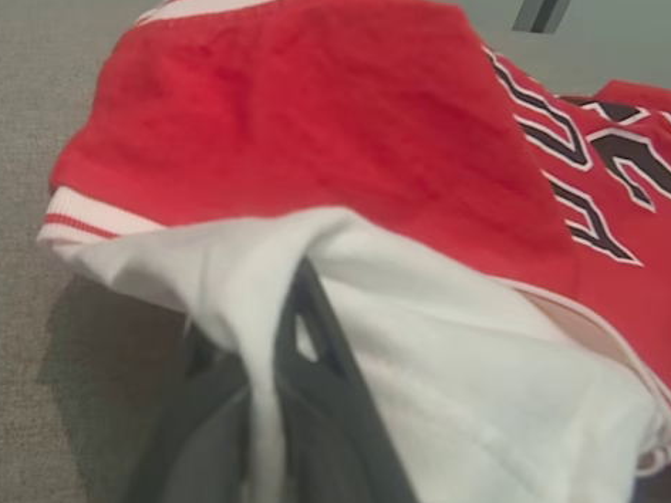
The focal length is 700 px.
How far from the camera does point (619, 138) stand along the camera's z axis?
0.307 metres

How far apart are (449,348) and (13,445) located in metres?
0.114

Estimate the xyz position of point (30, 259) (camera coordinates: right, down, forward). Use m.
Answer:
(-0.093, 0.002, 0.206)

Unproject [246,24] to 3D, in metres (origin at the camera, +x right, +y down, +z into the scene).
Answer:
(-0.024, -0.059, 0.180)

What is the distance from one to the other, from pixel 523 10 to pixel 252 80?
2.419ft

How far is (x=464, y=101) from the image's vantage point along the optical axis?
185mm

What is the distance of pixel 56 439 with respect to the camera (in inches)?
6.63

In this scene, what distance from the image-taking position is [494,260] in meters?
0.188

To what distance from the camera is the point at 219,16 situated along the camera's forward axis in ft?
0.593

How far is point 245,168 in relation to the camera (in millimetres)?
177

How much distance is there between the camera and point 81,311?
0.645 ft

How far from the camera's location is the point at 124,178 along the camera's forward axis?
0.166 m

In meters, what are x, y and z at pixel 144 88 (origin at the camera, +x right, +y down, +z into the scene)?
(-0.049, -0.042, 0.175)

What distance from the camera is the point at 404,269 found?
120 millimetres

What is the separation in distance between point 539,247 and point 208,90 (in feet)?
0.321
